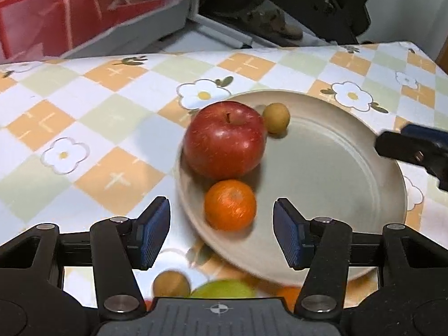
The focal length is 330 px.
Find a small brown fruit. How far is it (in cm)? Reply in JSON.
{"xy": [277, 117], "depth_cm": 30.6}
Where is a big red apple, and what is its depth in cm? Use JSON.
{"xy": [225, 139], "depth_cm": 23.2}
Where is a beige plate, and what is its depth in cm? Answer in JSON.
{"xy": [327, 167], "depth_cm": 29.4}
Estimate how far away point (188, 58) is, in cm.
40.5
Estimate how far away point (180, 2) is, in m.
1.187
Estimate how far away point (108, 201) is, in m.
0.248
